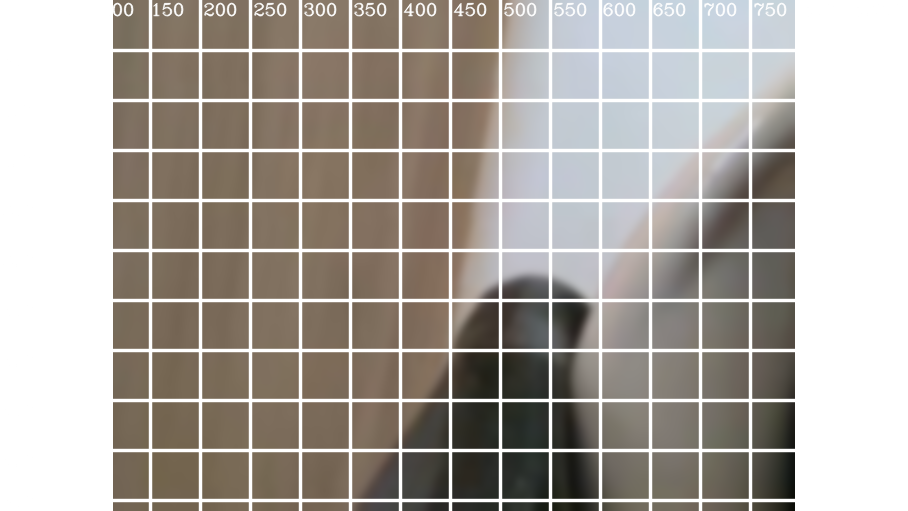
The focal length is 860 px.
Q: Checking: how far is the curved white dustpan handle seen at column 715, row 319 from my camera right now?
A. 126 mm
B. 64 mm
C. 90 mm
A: B. 64 mm
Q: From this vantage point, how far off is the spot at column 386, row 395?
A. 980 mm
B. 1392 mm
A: A. 980 mm
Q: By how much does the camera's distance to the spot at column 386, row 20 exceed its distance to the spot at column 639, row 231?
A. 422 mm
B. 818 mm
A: B. 818 mm
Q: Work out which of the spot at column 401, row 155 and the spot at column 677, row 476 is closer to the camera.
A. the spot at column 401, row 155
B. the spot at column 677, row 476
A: B. the spot at column 677, row 476
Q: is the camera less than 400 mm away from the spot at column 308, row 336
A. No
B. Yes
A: A. No
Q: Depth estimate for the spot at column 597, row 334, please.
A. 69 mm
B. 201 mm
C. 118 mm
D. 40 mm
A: A. 69 mm
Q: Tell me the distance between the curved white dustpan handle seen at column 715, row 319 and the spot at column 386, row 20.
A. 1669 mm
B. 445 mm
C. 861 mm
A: C. 861 mm
